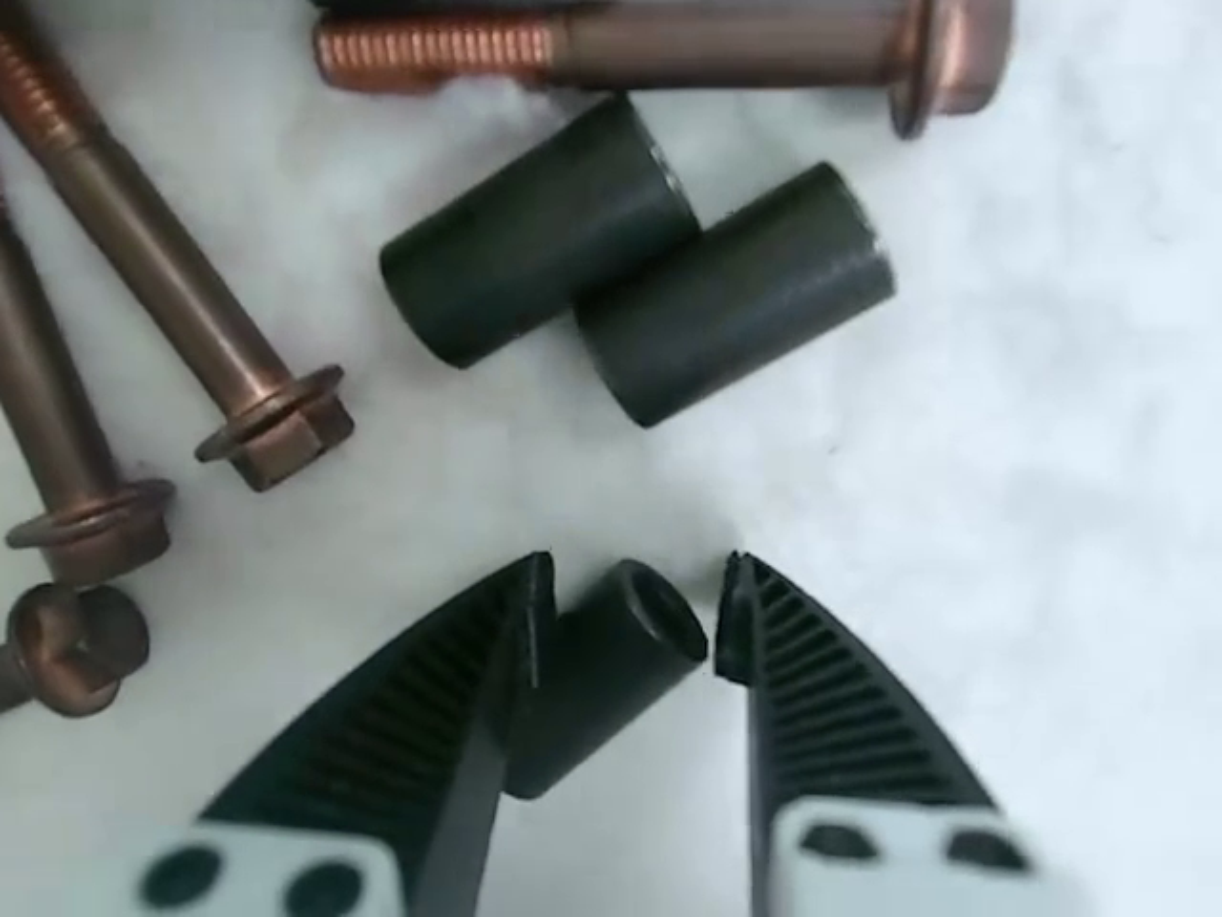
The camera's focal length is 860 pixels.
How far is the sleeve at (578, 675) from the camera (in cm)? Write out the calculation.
Physical size: about 1.6 cm
Endpoints: (550, 641), (623, 728)
Apparent size = sqrt((623 - 550)^2 + (728 - 641)^2) = 114 px
Distance = focal length * physical size / apparent size = 860 * 1.6 / 114 = 12.1 cm
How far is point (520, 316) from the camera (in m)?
0.101
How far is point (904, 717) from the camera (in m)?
0.093
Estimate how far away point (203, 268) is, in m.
0.106
